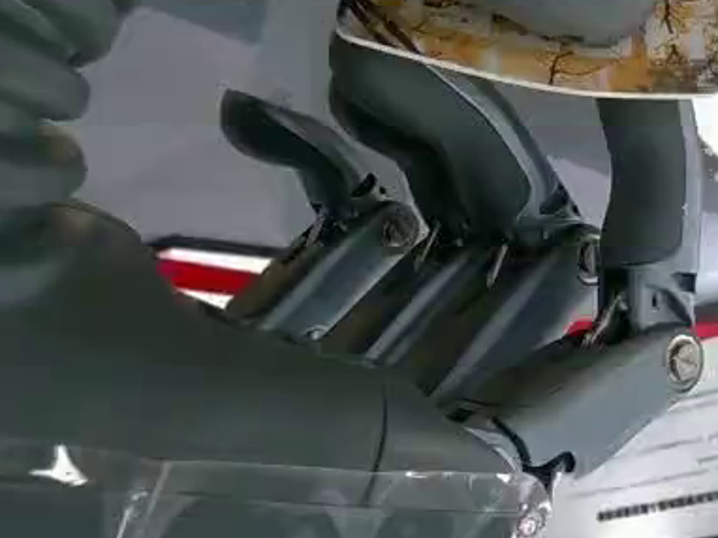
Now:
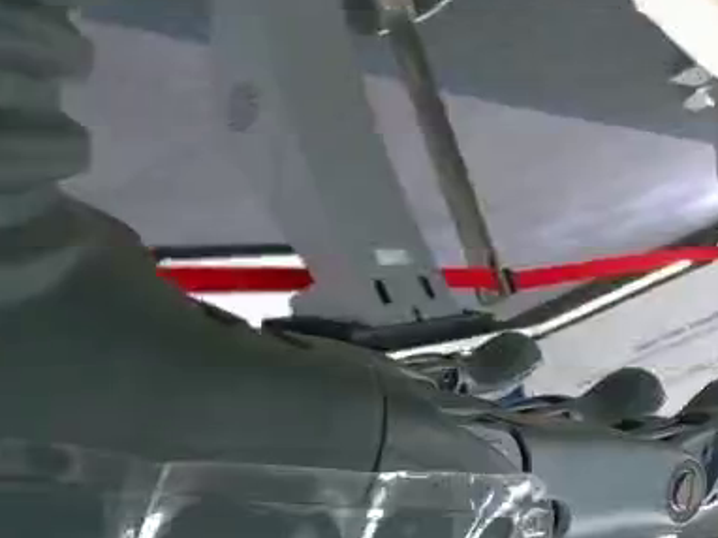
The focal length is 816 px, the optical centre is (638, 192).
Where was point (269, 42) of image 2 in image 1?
[313, 56]
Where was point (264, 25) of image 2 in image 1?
[311, 39]
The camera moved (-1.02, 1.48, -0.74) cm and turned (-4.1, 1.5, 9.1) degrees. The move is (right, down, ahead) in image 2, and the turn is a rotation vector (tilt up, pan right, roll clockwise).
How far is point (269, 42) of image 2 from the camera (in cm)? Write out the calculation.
Same point in image 1: (313, 56)
Lens distortion: small
With the camera's turn undone = (313, 56) rotated by (4.1, -1.5, -9.1) degrees = (261, 50)
Parallax in x = 261 - 269 = -8 px, too small to triangulate
Estimated depth ≈ 142.7 cm
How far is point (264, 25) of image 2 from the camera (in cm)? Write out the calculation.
Same point in image 1: (311, 39)
Lens distortion: small
With the camera's turn undone = (311, 39) rotated by (4.1, -1.5, -9.1) degrees = (256, 33)
Parallax in x = 256 - 264 = -8 px, too small to triangulate
Estimated depth ≈ 143.5 cm
